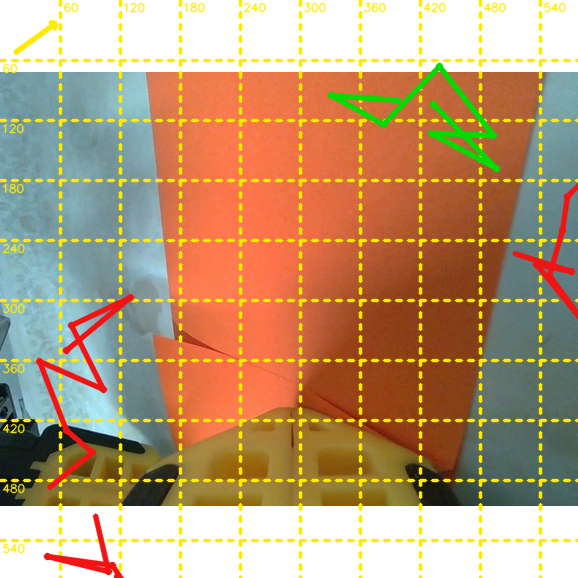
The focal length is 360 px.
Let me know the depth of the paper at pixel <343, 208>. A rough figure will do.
The camera depth at the paper at pixel <343, 208> is 7 cm.

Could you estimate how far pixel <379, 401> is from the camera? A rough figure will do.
Measured from the camera, pixel <379, 401> is 8 cm away.

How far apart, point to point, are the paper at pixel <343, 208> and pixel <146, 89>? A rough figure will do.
In the real scene, the paper at pixel <343, 208> and pixel <146, 89> are separated by 9 cm, point to point.

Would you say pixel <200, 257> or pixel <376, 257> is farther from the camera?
Checking pixel <200, 257> against pixel <376, 257>, the farther from the camera turns out to be pixel <200, 257>.

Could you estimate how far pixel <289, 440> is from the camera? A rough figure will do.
The camera sees pixel <289, 440> at a depth of 7 cm.

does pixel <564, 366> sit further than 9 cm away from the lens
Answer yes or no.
no

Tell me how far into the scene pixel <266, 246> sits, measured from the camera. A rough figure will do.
The camera is separated from pixel <266, 246> by 9 cm.

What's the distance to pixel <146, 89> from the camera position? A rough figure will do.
The photo places pixel <146, 89> at a depth of 12 cm.

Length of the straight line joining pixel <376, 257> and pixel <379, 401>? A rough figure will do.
Straight-line distance, pixel <376, 257> to pixel <379, 401>: 3 cm.

